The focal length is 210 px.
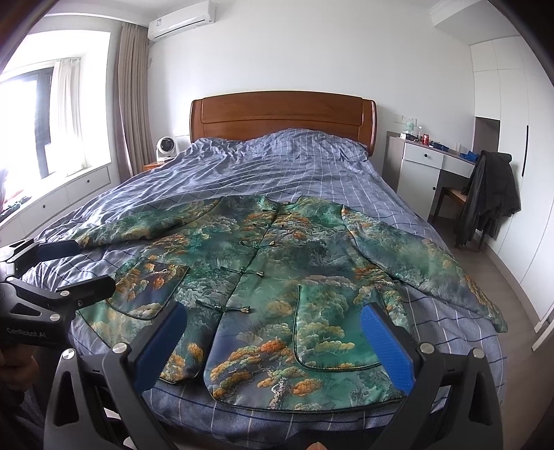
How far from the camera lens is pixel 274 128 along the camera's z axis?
1.801 m

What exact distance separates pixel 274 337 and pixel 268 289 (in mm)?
83

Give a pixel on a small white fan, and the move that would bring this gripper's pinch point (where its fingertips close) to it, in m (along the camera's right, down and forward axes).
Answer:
(166, 148), offset (-1.220, -1.065, 1.925)

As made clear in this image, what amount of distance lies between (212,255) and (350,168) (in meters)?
1.161

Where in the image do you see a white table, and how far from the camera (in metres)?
(426,166), 1.388 metres

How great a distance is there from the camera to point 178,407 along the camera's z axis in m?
0.197

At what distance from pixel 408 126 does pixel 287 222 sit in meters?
1.966

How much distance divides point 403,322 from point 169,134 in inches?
108.78

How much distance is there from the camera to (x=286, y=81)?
1667mm

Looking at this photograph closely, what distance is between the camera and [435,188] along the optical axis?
4.780 feet

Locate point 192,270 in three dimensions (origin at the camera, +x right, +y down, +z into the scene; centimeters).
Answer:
(-14.7, 5.8, 36.8)

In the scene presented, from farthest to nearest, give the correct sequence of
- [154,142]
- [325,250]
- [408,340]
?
[154,142] → [325,250] → [408,340]

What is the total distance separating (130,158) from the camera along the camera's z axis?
6.514 feet

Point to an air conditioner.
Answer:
(180, 19)

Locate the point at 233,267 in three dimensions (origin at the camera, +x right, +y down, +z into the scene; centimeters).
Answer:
(-7.2, 5.2, 37.8)

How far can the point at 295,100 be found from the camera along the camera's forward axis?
1.664m

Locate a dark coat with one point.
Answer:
(491,193)

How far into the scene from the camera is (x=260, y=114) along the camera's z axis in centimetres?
176.6

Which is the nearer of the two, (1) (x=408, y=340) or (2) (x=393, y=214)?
(1) (x=408, y=340)

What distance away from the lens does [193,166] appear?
125.0 centimetres

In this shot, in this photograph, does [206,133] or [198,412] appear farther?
[206,133]

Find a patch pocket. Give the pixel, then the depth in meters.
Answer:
(332, 332), 0.253 meters
